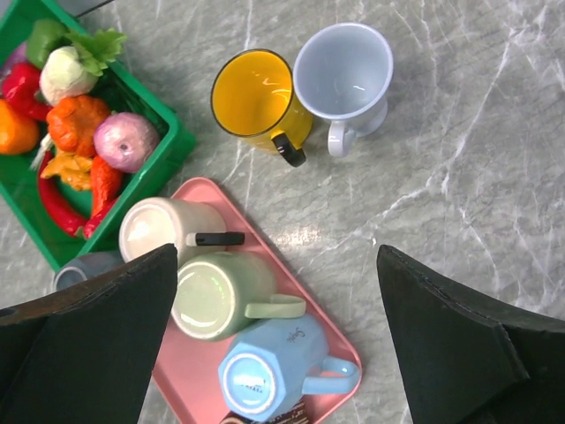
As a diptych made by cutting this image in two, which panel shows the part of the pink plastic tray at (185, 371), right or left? left
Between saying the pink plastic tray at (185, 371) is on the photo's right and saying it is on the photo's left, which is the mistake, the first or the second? the first
